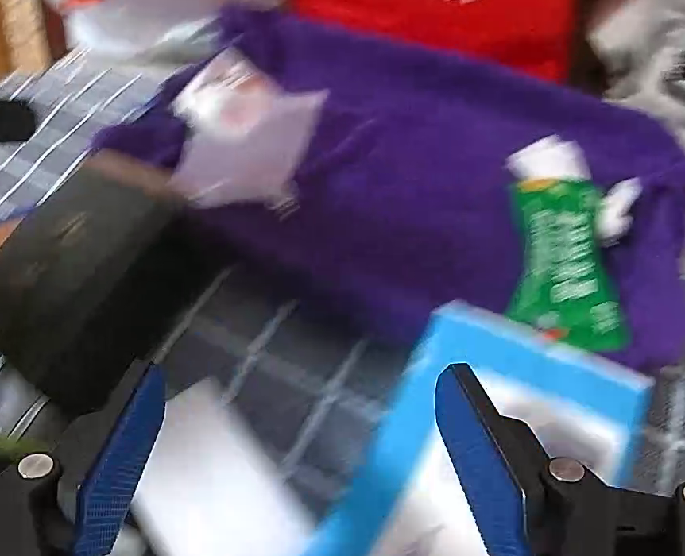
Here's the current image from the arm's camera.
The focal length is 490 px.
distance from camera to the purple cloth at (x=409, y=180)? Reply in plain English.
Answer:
The estimated depth of the purple cloth at (x=409, y=180) from the camera is 29.5 cm.
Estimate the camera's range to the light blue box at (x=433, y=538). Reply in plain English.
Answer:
The photo places the light blue box at (x=433, y=538) at a depth of 13.4 cm.
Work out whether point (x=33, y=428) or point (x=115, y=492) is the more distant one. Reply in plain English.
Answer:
Looking at point (x=33, y=428) and point (x=115, y=492), the one further back is point (x=33, y=428).
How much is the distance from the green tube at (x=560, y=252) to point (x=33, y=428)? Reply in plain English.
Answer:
Between the green tube at (x=560, y=252) and point (x=33, y=428), the distance is 28.8 cm.
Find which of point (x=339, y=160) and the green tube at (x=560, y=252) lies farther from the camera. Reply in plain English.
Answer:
Measured from the camera, the farther of point (x=339, y=160) and the green tube at (x=560, y=252) is point (x=339, y=160).
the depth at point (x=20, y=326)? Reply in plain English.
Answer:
From the viewpoint of this photo, point (x=20, y=326) is 17.7 cm away.
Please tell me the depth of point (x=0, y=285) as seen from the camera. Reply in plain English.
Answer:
From the lens, point (x=0, y=285) is about 19.0 cm away.
